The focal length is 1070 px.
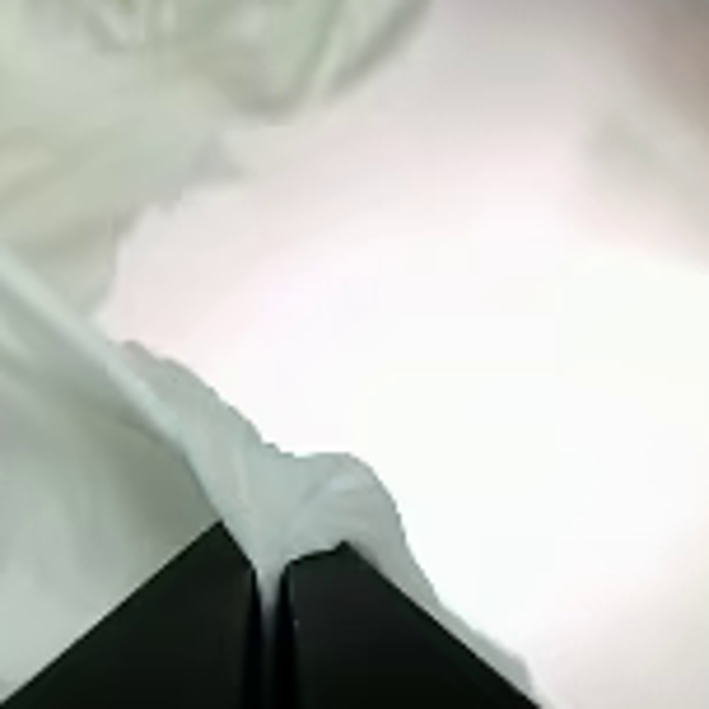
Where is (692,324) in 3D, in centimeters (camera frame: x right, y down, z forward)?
(16.6, -1.5, 54.6)

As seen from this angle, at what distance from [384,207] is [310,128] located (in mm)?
68

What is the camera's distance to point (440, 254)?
1.883ft

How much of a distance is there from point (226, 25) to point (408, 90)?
0.401ft

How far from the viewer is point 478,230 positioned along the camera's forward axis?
1.889ft

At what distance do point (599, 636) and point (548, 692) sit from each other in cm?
3.6

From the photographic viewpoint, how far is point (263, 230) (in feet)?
1.95

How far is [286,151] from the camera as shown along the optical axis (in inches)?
23.93

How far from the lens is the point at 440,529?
530 mm

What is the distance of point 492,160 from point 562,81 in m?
0.06

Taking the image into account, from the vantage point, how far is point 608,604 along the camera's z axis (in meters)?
0.51

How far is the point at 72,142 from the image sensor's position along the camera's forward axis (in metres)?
0.63

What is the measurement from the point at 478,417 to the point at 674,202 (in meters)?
0.15

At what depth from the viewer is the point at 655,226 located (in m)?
0.56

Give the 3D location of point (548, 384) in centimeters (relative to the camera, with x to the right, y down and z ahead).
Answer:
(9.6, 1.5, 54.6)

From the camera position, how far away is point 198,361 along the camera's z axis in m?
0.57

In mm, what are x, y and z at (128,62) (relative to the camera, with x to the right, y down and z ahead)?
(-138, -178, 652)

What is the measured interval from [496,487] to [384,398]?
0.236 ft
